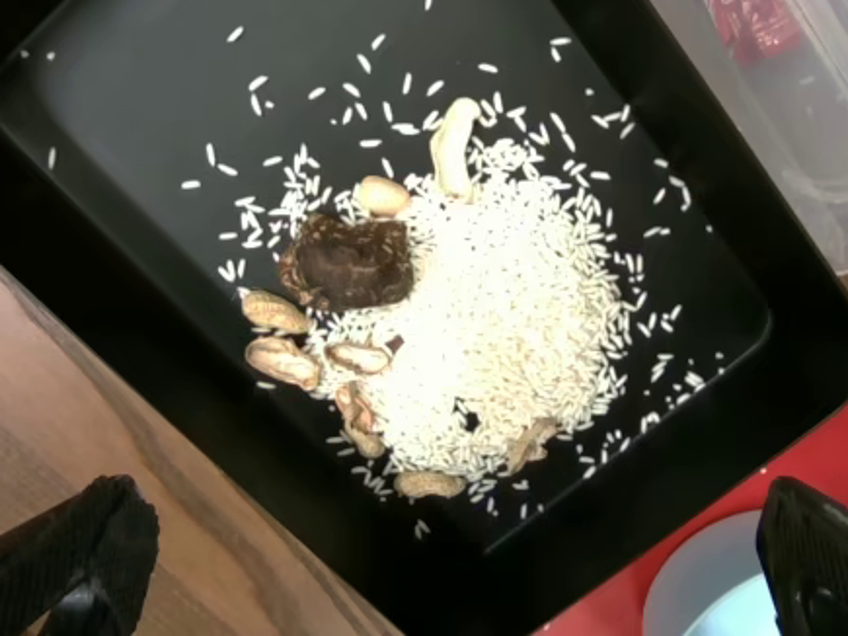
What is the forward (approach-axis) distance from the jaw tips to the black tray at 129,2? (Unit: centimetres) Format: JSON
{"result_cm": 14.6}
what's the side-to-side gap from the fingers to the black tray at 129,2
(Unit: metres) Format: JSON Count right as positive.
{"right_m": -0.103}
